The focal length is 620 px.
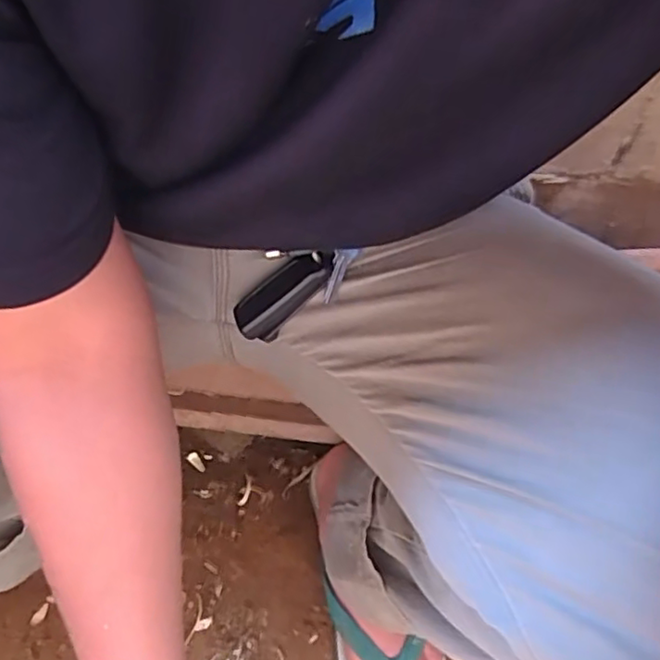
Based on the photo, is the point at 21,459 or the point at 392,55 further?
the point at 21,459

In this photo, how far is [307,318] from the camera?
392 mm

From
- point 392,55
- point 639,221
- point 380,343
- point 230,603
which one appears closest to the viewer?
point 392,55

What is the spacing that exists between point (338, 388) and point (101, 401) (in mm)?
172

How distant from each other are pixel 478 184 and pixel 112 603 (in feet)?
0.914

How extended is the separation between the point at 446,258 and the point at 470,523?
145mm

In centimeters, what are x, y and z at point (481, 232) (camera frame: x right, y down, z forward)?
(8.8, -5.7, 36.6)

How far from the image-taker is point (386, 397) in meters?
0.356

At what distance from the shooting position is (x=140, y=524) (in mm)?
320

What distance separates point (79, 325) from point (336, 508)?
34.4 centimetres

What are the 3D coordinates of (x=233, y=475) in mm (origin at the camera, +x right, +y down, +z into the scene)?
(-104, 155, 669)

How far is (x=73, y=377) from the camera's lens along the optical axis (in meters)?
0.289

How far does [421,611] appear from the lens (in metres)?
0.474

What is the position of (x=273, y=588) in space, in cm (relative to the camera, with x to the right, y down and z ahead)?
(-5.5, 24.8, 61.0)

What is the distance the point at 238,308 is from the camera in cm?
40.0

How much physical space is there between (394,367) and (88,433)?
0.167 m

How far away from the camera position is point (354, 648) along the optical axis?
0.565 metres

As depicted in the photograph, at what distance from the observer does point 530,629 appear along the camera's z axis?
26.9 cm

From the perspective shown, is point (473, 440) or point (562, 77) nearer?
point (562, 77)

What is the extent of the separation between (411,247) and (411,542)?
0.680 ft

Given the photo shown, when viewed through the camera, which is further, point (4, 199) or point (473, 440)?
point (473, 440)

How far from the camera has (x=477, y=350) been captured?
1.081 feet

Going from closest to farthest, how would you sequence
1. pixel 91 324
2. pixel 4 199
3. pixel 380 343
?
1. pixel 4 199
2. pixel 91 324
3. pixel 380 343
